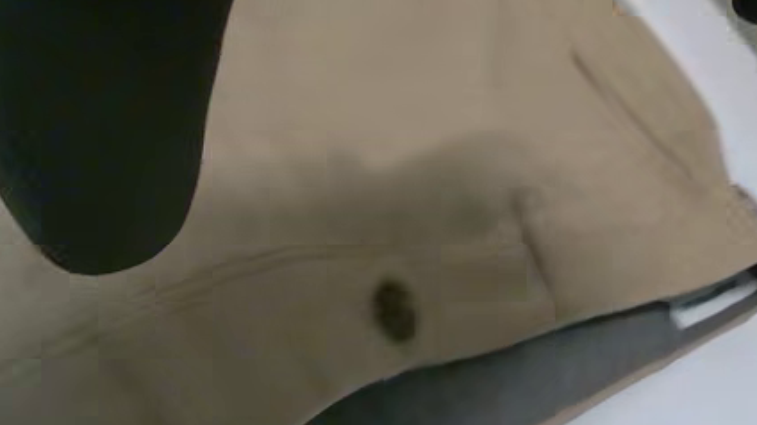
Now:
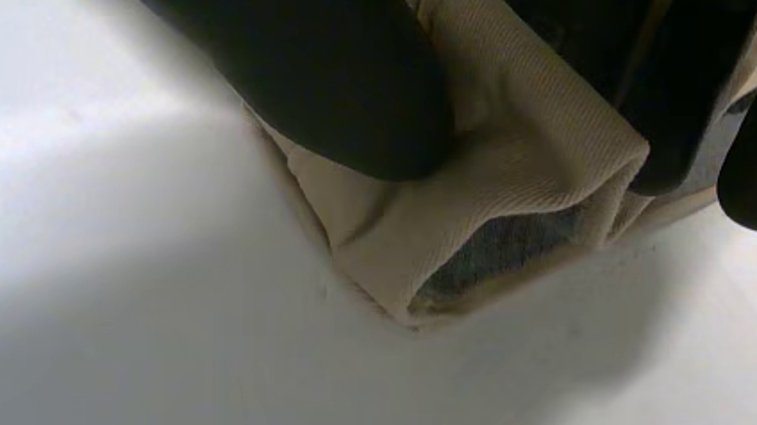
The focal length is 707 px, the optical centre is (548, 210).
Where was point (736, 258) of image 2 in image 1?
out of view
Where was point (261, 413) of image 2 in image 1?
out of view
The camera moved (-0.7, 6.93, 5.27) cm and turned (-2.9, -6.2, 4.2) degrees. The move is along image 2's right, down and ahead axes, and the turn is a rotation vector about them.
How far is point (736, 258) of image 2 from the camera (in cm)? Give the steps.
Same point in image 1: out of view, so can't triangulate
Depth by eye ≈ 19.1 cm
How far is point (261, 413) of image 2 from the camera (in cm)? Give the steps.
Same point in image 1: out of view, so can't triangulate
Depth by eye ≈ 10.7 cm
